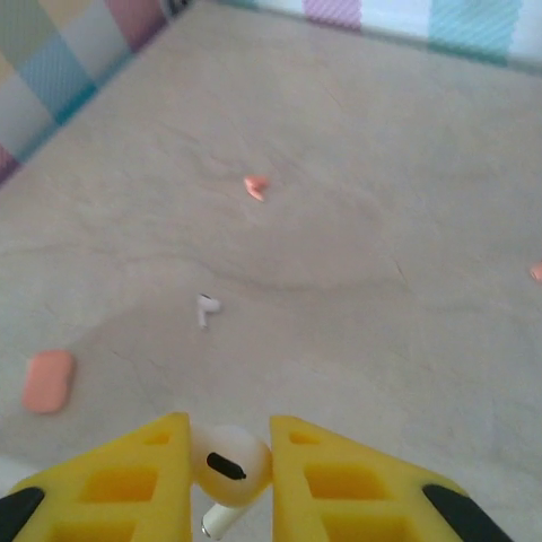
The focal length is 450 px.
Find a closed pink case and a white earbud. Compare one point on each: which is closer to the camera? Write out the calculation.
Closed pink case: at (47, 378), depth ≈ 42.4 cm
White earbud: at (230, 464), depth ≈ 8.4 cm
Compare the depths: 8.4 < 42.4
Closer to the camera: white earbud
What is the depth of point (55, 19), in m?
0.63
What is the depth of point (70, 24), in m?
0.65
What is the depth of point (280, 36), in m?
0.59
